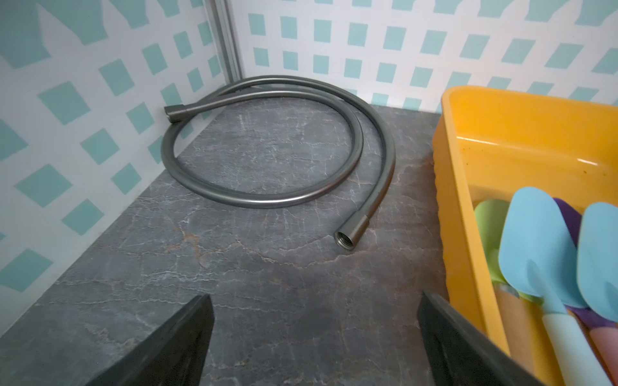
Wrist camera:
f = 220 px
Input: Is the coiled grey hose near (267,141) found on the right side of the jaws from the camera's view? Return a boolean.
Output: false
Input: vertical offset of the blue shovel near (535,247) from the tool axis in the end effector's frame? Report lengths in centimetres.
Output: down 3.9 centimetres
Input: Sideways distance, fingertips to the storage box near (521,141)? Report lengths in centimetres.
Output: right 28.3 centimetres
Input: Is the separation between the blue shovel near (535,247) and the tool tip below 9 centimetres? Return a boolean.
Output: false
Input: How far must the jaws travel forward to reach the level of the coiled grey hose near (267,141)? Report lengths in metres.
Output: 0.243 metres
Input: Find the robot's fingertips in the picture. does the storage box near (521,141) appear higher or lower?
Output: higher
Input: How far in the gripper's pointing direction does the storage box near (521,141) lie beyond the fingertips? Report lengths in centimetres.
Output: 22.3 centimetres
